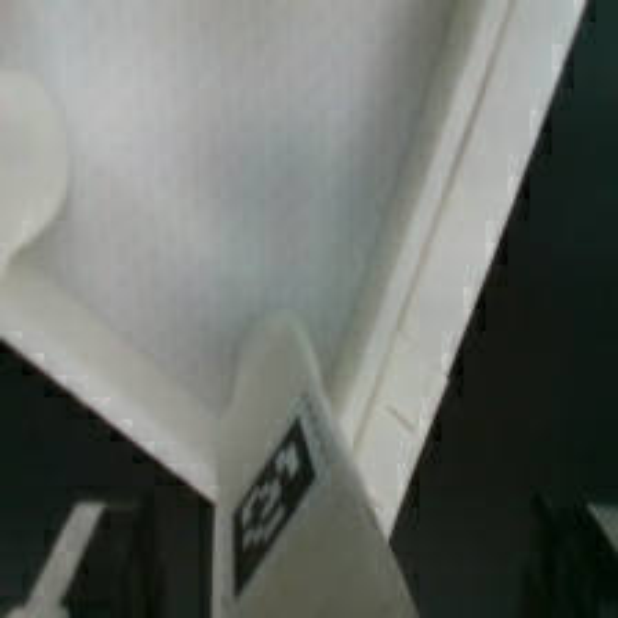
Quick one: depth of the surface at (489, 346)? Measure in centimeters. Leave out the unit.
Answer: 18.5
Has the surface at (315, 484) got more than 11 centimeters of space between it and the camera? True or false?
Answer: False.
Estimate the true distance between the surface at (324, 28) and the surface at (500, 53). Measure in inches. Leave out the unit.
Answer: 2.3
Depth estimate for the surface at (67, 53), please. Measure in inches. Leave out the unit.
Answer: 5.9
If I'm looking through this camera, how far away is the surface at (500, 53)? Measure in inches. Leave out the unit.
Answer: 5.4
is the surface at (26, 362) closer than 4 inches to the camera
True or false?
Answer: False.
